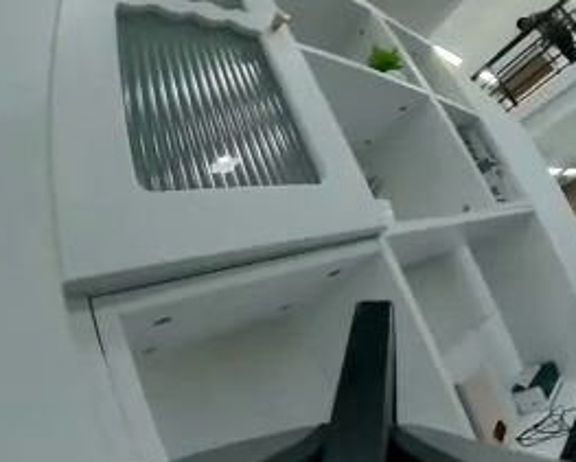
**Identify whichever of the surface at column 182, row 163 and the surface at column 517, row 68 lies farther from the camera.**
surface at column 517, row 68

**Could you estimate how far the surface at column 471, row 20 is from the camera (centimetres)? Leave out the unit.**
399

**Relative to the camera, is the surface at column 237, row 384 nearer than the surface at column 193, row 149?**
no

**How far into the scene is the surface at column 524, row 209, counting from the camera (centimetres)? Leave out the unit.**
70

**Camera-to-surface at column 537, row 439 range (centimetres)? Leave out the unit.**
52

